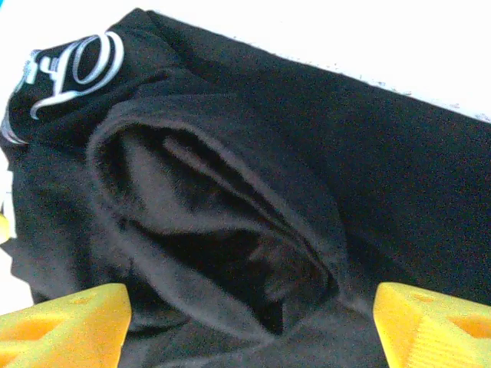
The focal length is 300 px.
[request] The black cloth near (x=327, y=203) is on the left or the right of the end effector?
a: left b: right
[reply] b: right
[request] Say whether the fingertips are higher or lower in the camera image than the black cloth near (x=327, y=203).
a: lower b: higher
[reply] a: lower
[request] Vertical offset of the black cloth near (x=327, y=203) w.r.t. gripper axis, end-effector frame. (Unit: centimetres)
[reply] 0.9 cm up
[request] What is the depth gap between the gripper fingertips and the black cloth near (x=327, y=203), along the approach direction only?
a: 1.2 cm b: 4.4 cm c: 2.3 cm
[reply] b: 4.4 cm
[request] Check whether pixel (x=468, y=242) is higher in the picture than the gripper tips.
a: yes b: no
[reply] a: yes
